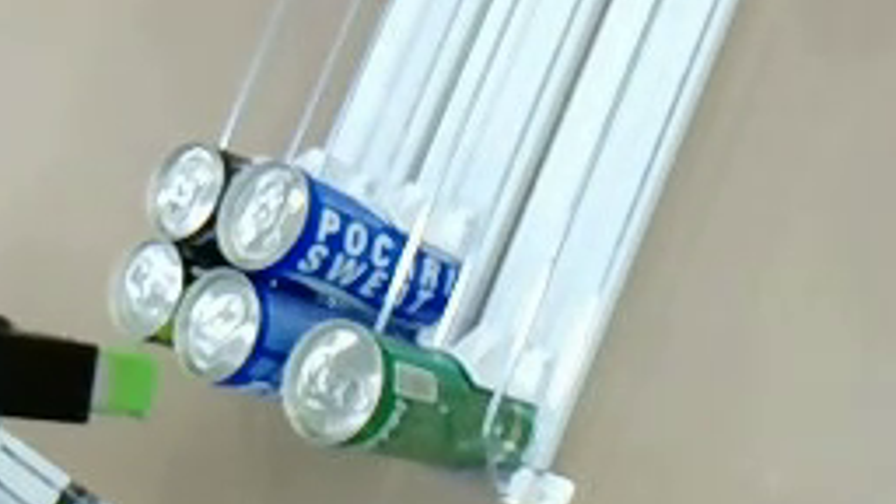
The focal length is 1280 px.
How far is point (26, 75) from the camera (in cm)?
89.7
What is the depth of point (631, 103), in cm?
63.5
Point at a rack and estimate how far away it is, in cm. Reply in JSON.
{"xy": [519, 89], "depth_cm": 67.0}
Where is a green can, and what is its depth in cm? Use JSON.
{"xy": [372, 393], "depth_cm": 51.1}
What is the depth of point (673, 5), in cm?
63.4
